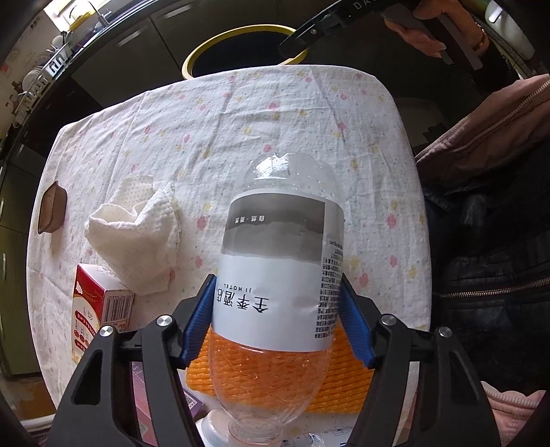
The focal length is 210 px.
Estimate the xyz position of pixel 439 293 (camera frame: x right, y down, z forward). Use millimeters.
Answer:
(192, 76, 179)

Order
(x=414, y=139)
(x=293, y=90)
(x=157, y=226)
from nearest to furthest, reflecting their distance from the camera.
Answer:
(x=157, y=226), (x=293, y=90), (x=414, y=139)

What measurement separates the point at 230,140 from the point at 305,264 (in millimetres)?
137

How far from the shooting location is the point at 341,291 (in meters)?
0.10

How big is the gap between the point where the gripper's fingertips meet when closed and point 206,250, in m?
0.06

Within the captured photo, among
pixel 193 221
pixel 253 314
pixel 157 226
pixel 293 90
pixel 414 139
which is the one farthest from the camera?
pixel 414 139

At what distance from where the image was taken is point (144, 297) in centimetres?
14.9

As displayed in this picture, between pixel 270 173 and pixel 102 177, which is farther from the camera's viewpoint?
pixel 102 177

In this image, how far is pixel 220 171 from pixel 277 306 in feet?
0.41

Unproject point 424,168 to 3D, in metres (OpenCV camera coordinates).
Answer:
(0.244, -0.094, 0.269)

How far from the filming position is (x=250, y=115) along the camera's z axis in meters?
0.18

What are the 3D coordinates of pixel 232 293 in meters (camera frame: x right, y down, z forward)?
(-0.016, 0.026, 0.081)

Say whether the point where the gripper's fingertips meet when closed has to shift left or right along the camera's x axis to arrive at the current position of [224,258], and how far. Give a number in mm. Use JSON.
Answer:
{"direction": "left", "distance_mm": 20}

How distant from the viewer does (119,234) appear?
112 millimetres

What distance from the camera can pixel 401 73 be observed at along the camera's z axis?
697 mm

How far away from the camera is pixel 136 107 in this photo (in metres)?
0.21

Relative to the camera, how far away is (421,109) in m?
0.90

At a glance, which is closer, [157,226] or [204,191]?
[157,226]

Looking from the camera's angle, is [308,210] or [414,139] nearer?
[308,210]

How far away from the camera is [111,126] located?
0.21 metres

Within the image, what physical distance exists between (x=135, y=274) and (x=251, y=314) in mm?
117

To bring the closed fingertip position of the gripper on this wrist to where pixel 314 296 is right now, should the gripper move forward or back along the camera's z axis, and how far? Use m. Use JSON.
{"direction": "back", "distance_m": 0.050}

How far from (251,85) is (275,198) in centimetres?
17.3

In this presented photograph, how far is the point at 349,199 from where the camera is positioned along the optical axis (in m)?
0.15

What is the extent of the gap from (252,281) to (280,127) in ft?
0.46

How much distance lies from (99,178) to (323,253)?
263 millimetres

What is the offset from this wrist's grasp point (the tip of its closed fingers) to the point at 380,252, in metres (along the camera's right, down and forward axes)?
(0.077, -0.017, 0.006)
